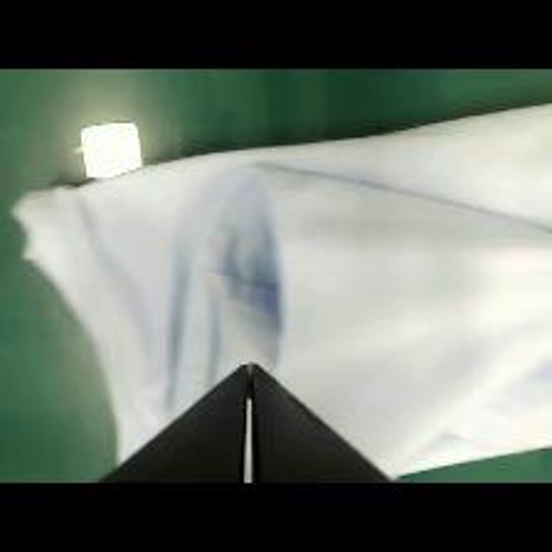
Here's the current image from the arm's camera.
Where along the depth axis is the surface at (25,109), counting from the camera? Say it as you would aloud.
twenty-five centimetres
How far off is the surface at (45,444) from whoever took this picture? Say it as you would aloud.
twenty-nine centimetres
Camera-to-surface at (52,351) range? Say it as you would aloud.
twenty-eight centimetres
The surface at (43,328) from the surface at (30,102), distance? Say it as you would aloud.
ten centimetres
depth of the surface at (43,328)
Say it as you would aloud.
twenty-eight centimetres
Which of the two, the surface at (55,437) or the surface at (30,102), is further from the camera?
the surface at (55,437)
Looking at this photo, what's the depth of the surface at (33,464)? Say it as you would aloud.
twenty-nine centimetres
